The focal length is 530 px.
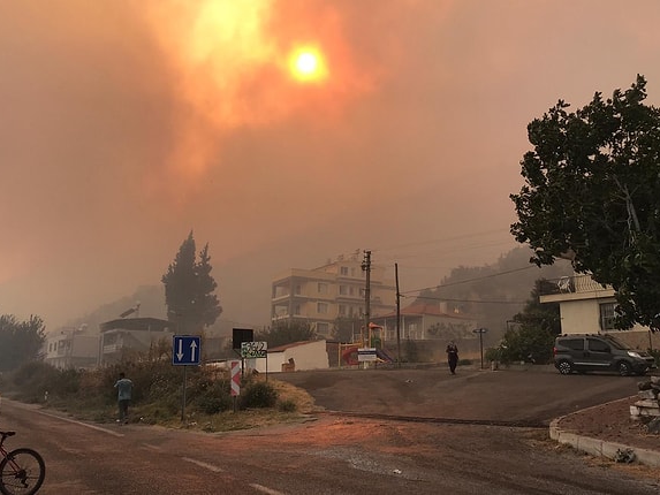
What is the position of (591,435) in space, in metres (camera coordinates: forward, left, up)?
(11.17, -5.49, -3.96)

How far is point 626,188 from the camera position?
13.3m

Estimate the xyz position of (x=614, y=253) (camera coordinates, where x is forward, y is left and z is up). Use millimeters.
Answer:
(12717, -6798, -154)

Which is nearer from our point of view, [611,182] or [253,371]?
[611,182]

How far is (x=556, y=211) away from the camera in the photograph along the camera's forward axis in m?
13.7

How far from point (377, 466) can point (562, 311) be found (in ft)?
102

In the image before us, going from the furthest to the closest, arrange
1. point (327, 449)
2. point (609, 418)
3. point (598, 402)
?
point (598, 402)
point (609, 418)
point (327, 449)

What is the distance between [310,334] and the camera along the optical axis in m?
63.2

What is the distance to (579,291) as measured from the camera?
35.1m

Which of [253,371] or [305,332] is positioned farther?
[305,332]

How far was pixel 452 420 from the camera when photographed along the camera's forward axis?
50.4 feet

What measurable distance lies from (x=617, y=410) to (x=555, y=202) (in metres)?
5.90

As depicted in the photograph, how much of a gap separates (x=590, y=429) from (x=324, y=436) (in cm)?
612

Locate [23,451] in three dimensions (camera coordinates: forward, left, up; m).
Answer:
(7.47, 4.38, -2.92)

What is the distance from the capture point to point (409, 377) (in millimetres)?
27421

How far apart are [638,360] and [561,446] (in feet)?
49.3

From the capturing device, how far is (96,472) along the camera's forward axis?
354 inches

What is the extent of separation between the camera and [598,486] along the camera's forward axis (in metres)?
7.77

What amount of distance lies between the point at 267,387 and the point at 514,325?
1164 inches

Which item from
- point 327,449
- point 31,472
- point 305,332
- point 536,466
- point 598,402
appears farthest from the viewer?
point 305,332

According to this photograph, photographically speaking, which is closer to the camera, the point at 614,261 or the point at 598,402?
the point at 614,261

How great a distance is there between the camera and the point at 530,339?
32.0 m

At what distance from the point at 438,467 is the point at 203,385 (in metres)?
15.1
